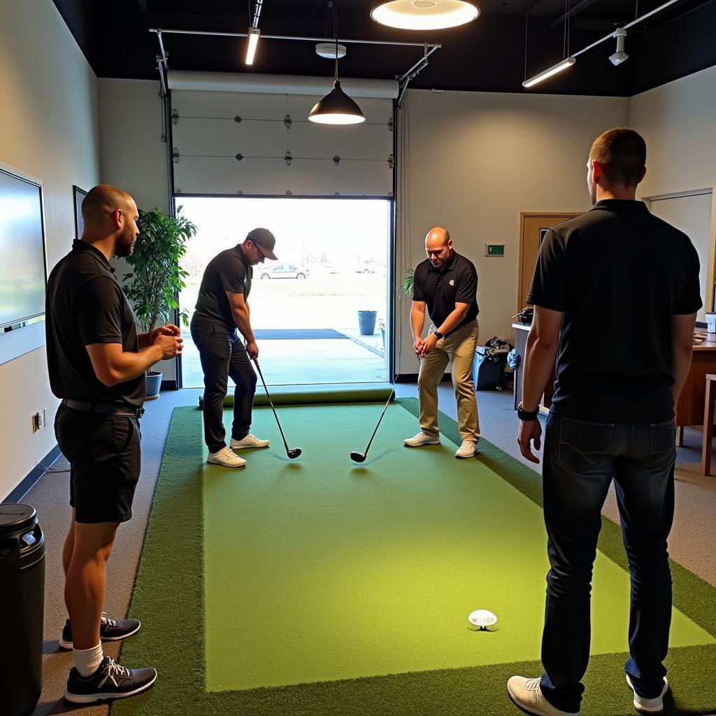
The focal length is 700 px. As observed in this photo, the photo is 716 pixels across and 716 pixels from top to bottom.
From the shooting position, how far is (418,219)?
8555 millimetres

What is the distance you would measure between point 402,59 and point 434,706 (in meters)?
7.56

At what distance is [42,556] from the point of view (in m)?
2.22

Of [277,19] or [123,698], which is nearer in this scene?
[123,698]

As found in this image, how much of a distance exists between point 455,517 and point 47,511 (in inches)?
92.7

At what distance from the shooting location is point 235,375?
5.05 m

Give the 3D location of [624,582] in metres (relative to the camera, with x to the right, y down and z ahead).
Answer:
(1.20, 1.01, 3.16)

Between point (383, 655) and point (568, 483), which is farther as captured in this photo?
point (383, 655)

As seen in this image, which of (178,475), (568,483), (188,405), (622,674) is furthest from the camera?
(188,405)

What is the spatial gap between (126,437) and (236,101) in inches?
261

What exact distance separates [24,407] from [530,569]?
10.8 feet

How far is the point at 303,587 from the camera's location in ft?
10.2

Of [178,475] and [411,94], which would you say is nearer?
[178,475]

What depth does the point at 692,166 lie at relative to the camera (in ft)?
25.5

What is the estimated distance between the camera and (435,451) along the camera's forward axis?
17.5ft

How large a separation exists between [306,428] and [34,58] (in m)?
3.41

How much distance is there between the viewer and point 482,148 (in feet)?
28.2

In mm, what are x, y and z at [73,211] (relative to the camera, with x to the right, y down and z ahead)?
(-2518, -1294, 6227)

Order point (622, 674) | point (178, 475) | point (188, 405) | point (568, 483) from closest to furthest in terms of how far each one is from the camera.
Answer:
1. point (568, 483)
2. point (622, 674)
3. point (178, 475)
4. point (188, 405)

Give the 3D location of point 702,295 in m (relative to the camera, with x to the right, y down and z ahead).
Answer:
(3.80, -0.69, 7.77)

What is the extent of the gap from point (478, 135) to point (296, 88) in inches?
89.6

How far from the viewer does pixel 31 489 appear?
4535 millimetres

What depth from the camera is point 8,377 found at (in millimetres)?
4199
